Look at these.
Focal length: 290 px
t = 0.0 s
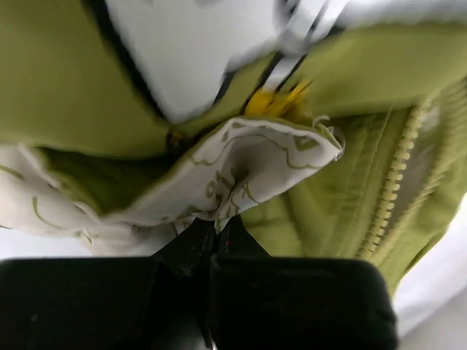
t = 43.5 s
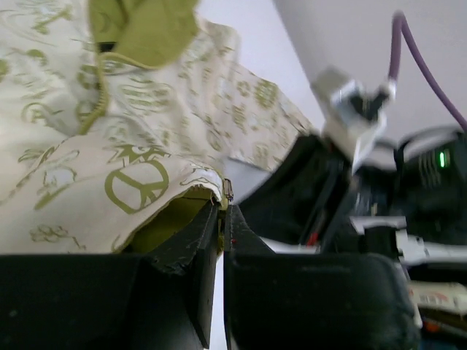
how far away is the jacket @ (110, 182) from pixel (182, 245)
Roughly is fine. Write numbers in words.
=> seventy-one millimetres
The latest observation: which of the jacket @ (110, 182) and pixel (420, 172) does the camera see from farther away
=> pixel (420, 172)
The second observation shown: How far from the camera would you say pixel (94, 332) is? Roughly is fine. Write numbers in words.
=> twenty-nine millimetres
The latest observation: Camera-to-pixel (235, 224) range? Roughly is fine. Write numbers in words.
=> one hundred eleven millimetres
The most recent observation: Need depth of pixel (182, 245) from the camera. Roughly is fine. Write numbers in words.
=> eighty-nine millimetres
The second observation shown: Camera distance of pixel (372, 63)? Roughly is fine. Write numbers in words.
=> six hundred seventy-seven millimetres
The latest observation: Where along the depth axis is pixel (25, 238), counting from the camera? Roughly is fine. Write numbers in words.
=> one hundred forty-five millimetres
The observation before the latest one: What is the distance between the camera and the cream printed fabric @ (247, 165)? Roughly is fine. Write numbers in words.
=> one hundred seventeen millimetres
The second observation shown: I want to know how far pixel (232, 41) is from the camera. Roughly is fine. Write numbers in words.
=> four hundred sixty millimetres
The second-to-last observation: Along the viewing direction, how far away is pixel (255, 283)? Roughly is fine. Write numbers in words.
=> thirty-two millimetres
